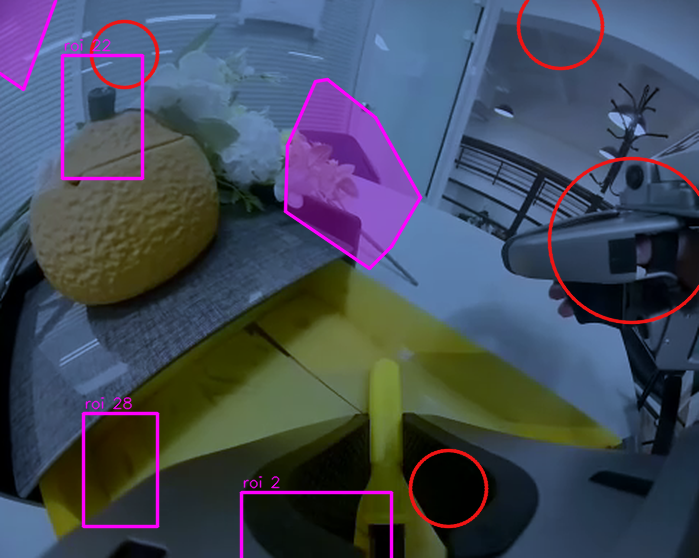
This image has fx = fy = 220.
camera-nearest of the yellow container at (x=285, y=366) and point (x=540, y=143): the yellow container at (x=285, y=366)
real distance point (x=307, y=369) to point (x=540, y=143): 450.2 cm
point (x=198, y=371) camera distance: 11.4 cm
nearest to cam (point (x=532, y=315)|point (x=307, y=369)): point (x=307, y=369)
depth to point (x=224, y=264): 10.6 cm
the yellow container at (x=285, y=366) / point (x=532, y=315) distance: 25.6 cm
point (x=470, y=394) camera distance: 11.1 cm
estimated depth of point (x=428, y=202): 180.1 cm
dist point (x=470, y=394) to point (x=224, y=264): 15.9 cm
